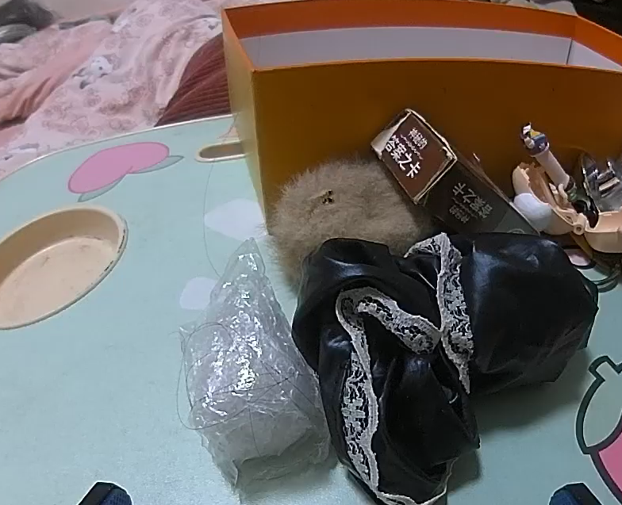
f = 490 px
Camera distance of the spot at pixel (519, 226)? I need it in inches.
That's 5.8in.
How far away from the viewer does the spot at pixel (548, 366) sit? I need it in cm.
11.1cm.
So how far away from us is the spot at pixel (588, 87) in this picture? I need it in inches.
It's roughly 6.6in from the lens.
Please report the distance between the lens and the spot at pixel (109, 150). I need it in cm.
26.3cm or so.
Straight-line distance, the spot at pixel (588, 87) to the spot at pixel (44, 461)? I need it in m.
roughly 0.231m
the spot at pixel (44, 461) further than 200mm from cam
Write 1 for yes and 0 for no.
0
